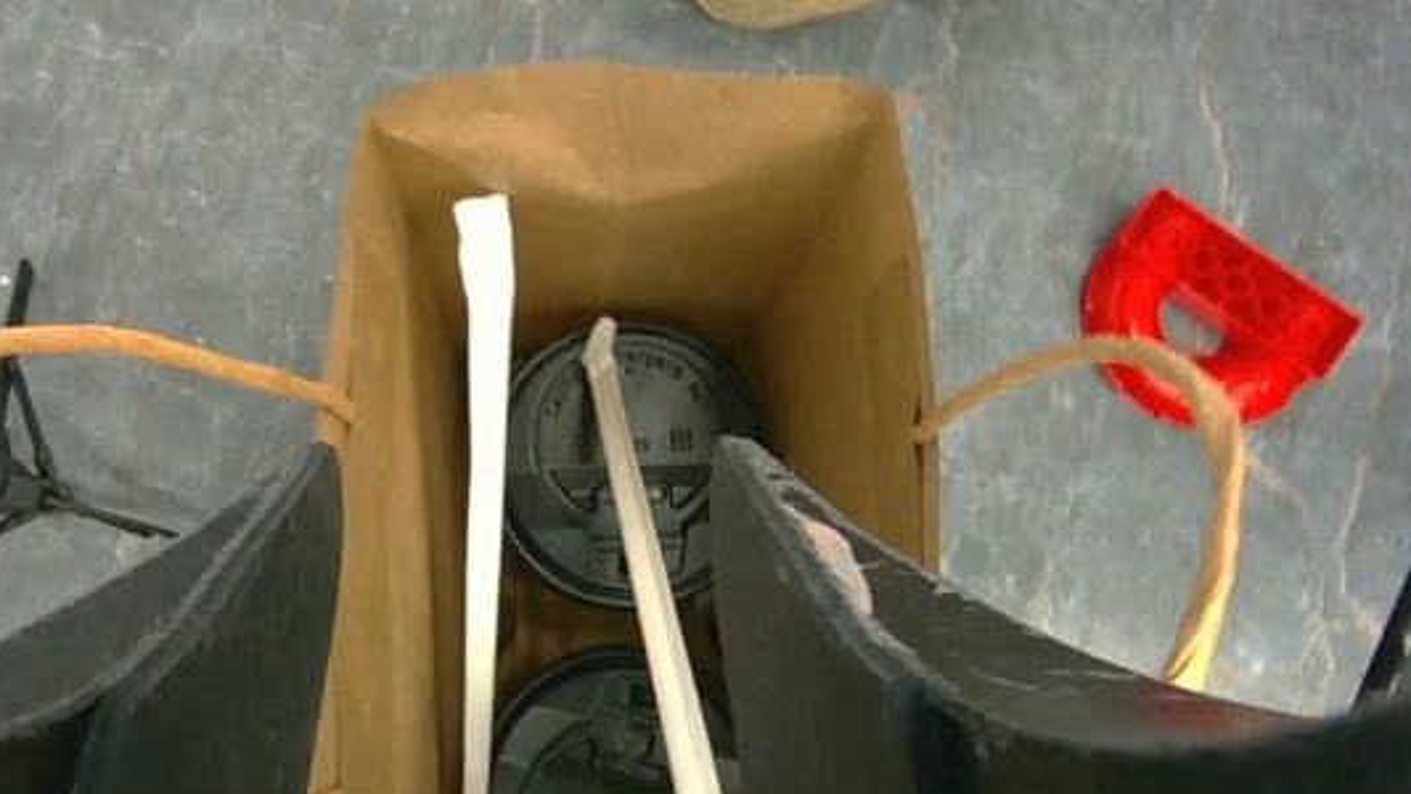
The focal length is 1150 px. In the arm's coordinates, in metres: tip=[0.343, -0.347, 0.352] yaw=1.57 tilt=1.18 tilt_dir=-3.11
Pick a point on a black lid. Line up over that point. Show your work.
Black lid: at (686, 395)
Spot straight below the gripper: (574, 582)
Offset right in the image: about 0.035 m
Offset up in the image: about 0.056 m
Image right, in the arm's axes = (cos(yaw), sin(yaw)) = (cos(1.57), sin(1.57)) = (0.001, 1.000)
Image up, in the arm's axes = (-sin(yaw), cos(yaw)) = (-1.000, 0.001)
Move = offset right * image right + offset up * image up = 0.035 * (0.001, 1.000) + 0.056 * (-1.000, 0.001) = (-0.056, 0.035) m
New position = tip + move = (0.343, -0.347) + (-0.056, 0.035) = (0.287, -0.312) m
Distance to move = sqrt((-0.056)^2 + 0.035^2) = 0.066 m
Already lined up (within 0.02 m)? 0.066 >= 0.02, so no
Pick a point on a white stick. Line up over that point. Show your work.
White stick: at (483, 213)
Spot straight below the gripper: (574, 582)
Offset right in the image: about -0.017 m
Offset up in the image: about 0.078 m
Image right, in the arm's axes = (cos(yaw), sin(yaw)) = (cos(1.57), sin(1.57)) = (0.001, 1.000)
Image up, in the arm's axes = (-sin(yaw), cos(yaw)) = (-1.000, 0.001)
Move = offset right * image right + offset up * image up = -0.017 * (0.001, 1.000) + 0.078 * (-1.000, 0.001) = (-0.078, -0.017) m
New position = tip + move = (0.343, -0.347) + (-0.078, -0.017) = (0.265, -0.364) m
Distance to move = sqrt((-0.078)^2 + (-0.017)^2) = 0.080 m
Already lined up (within 0.02 m)? 0.080 >= 0.02, so no
